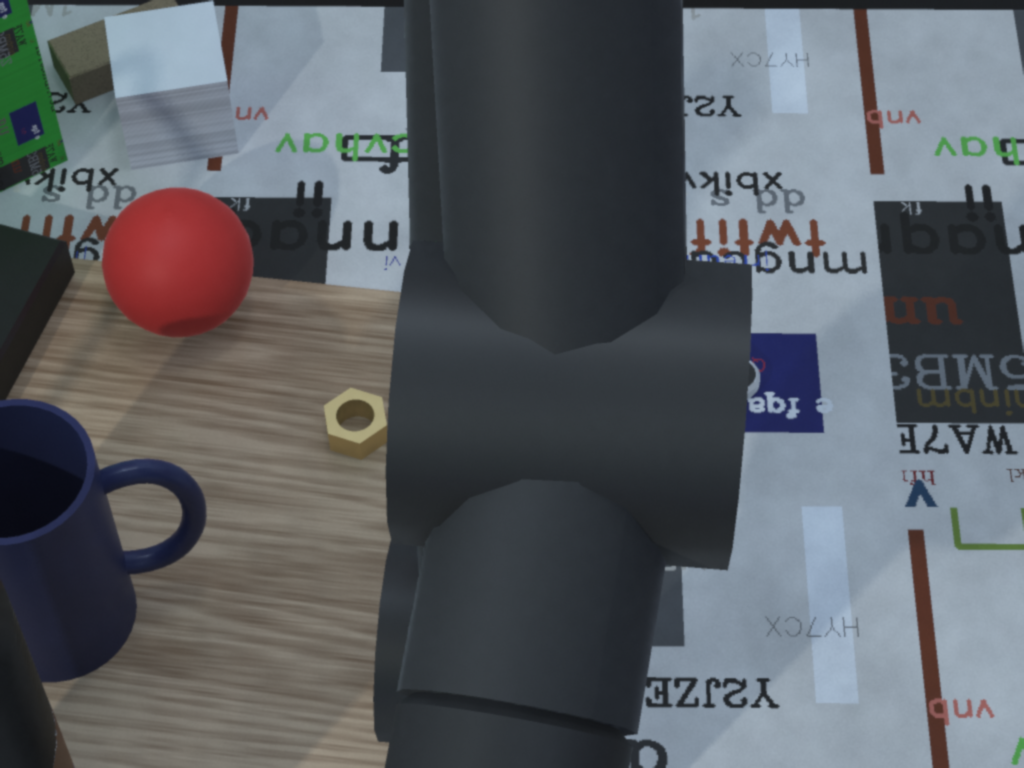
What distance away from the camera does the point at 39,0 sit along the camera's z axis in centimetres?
231.2

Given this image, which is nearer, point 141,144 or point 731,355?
point 731,355

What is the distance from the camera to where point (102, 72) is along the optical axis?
3.556 ft

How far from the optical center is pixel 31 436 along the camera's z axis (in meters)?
0.877

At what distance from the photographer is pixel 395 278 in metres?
1.032

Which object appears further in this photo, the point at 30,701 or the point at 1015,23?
the point at 1015,23

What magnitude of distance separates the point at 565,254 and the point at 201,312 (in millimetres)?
534

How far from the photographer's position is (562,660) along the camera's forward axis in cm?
46.4

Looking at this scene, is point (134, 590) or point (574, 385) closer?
point (574, 385)

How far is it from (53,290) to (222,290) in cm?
9.0

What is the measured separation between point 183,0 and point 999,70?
1.362 m

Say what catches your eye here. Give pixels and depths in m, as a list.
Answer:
- ball (177,262): 0.962 m
- block (171,85): 1.031 m

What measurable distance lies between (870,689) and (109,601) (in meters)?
0.310

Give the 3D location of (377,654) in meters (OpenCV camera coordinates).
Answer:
(-0.042, 0.084, 0.692)

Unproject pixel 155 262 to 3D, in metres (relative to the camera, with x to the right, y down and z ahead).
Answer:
(-0.153, -0.052, 0.962)

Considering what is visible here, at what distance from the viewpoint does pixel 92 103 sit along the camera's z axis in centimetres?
109.3

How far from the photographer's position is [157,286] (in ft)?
3.164

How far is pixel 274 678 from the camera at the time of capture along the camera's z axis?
91.6cm
